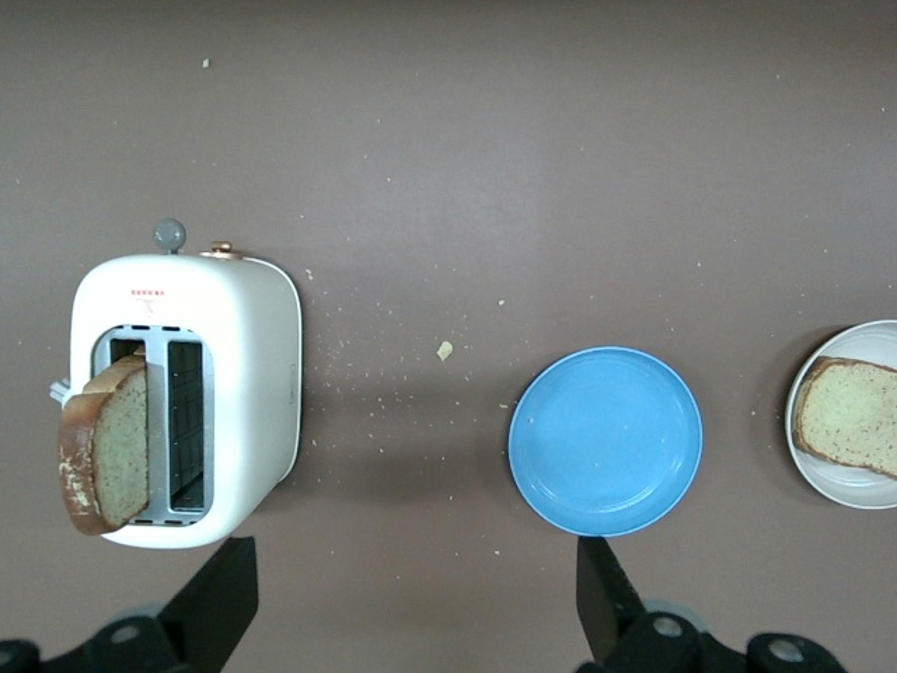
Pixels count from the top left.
Q: With the blue plate located at x=606, y=442 as the reference, is the bread slice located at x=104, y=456 to its left or right in the image?
A: left
Q: Using the bread slice as the baseline, is the blue plate located at x=606, y=442 closer to the camera or farther from it?
A: farther
